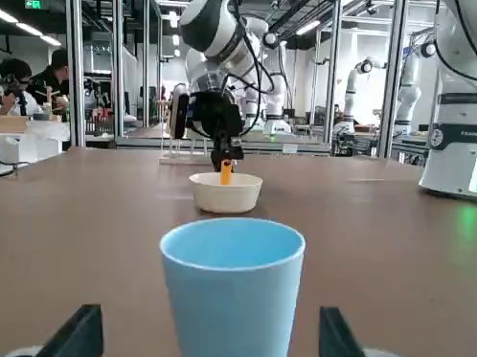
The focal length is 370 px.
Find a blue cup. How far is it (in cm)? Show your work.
Pixel: (216, 323)
Endpoints: (174, 321), (295, 301)
Size in pixels = sqrt((295 - 174)^2 + (321 - 301)^2) = 123 px
Physical size: about 6.3 cm
Distance = focal length * physical size / size in pixels = 370 * 6.3 / 123 = 19.0 cm
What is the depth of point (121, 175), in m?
0.859
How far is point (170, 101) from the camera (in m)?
0.804
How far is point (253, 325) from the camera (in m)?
0.180
